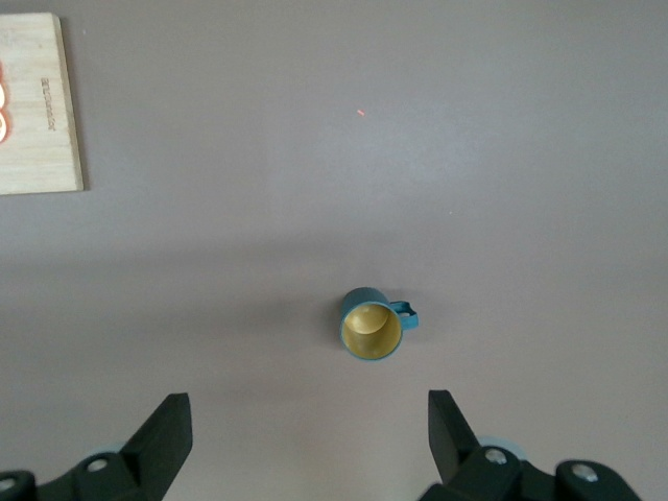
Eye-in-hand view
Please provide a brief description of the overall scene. A small blue mug with a yellow interior rests on a plain grey surface. Part of a pale wooden board with red and white markings is visible in the upper left corner. Two black gripper fingers extend into view from the bottom edge.
Measure the straight-line distance from point (23, 120) to the cutting board near (37, 102). In metres, please. about 0.032 m
Camera-to-cutting board near (37, 102) range, in metres? about 0.562 m
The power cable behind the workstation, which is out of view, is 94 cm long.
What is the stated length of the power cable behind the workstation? 94 cm
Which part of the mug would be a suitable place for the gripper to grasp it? Its handle or rim.
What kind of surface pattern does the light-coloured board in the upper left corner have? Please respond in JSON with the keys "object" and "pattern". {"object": "board", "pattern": "wood grain"}
